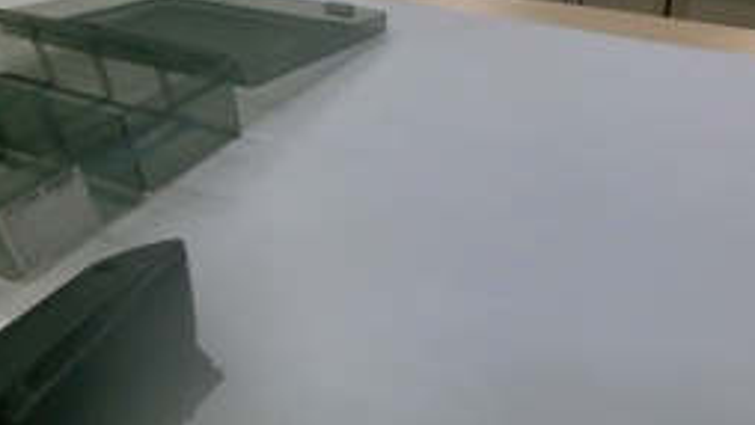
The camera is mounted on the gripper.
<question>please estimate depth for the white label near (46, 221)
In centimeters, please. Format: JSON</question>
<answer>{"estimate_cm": 23.6}</answer>
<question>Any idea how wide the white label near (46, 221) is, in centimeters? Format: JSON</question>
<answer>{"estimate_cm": 3.2}</answer>
